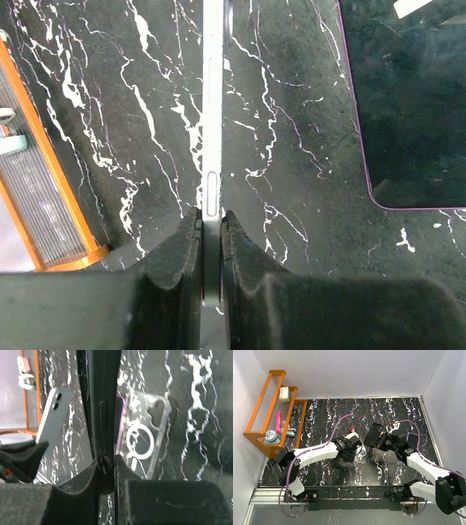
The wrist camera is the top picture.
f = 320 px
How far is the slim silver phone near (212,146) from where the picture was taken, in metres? It's about 0.115 metres away.
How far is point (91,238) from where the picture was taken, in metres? It's about 0.352 metres away.
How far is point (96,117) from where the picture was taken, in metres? It's about 0.315 metres away.
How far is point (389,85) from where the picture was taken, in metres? It's about 0.168 metres away.
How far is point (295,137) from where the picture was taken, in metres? It's about 0.212 metres away.
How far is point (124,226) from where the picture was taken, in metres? It's about 0.345 metres away.
